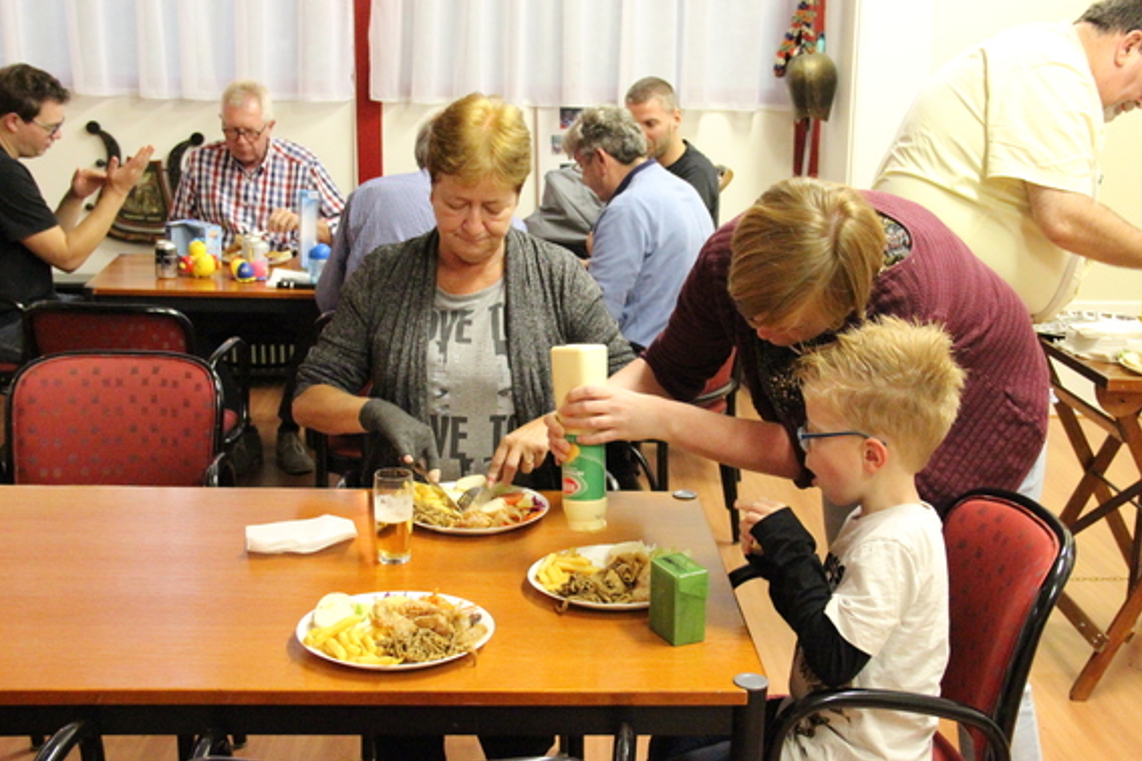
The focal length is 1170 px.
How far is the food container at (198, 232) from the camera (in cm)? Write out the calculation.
Edges: (165, 235), (222, 237)
Physical size ≈ 22.5 cm
Apparent size = √((222 − 165)² + (237 − 235)²) = 57 px
Distance from the camera = focal length × physical size ÷ apparent size = 1170 × 22.5 ÷ 57 = 461.8 cm
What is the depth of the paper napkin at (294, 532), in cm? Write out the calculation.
Edges: (245, 544), (356, 529)
Physical size ≈ 17.3 cm
Apparent size = √((356 − 245)² + (544 − 529)²) = 112 px
Distance from the camera = focal length × physical size ÷ apparent size = 1170 × 17.3 ÷ 112 = 180.7 cm
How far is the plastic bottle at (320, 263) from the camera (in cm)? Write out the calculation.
Edges: (327, 244), (311, 282)
Physical size ≈ 15.4 cm
Apparent size = √((327 − 311)² + (282 − 244)²) = 41 px
Distance from the camera = focal length × physical size ÷ apparent size = 1170 × 15.4 ÷ 41 = 439.5 cm
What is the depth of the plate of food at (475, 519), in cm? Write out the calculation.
Edges: (413, 507), (547, 513)
Physical size ≈ 22.2 cm
Apparent size = √((547 − 413)² + (513 − 507)²) = 134 px
Distance from the camera = focal length × physical size ÷ apparent size = 1170 × 22.2 ÷ 134 = 193.8 cm
